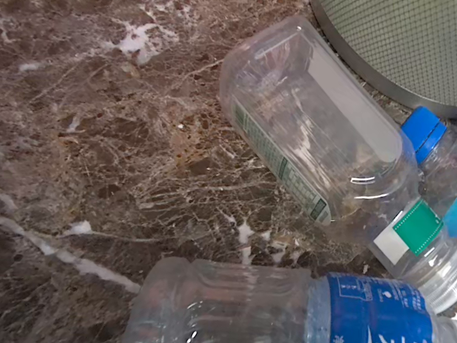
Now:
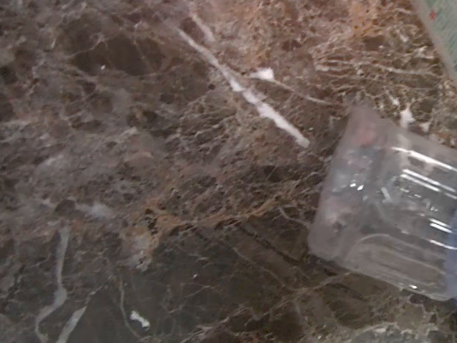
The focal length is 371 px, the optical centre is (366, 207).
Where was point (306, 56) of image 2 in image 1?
[127, 197]
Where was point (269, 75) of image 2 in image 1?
[86, 227]
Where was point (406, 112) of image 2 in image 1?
[244, 227]
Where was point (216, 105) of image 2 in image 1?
[26, 276]
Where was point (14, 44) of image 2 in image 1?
out of view
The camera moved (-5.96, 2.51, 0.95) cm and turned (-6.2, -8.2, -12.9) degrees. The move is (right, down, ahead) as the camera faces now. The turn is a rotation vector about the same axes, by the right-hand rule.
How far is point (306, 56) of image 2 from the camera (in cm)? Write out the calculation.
Match in image 1: (127, 197)
Lens distortion: small, but non-square pixels can throw off triangulation
Depth by eye: about 20.2 cm
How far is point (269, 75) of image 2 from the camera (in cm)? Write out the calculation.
Match in image 1: (86, 227)
Lens distortion: small, but non-square pixels can throw off triangulation
Depth by eye: about 19.6 cm
